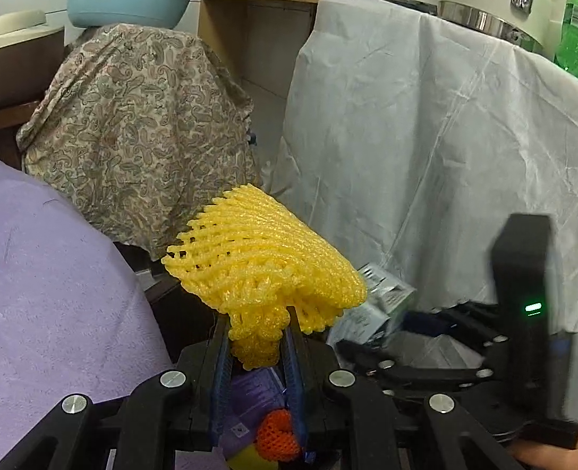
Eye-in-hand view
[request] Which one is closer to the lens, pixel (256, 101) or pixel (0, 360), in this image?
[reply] Pixel (0, 360)
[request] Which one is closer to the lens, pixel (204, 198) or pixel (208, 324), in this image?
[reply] Pixel (208, 324)
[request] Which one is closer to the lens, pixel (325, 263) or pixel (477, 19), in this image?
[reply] Pixel (325, 263)
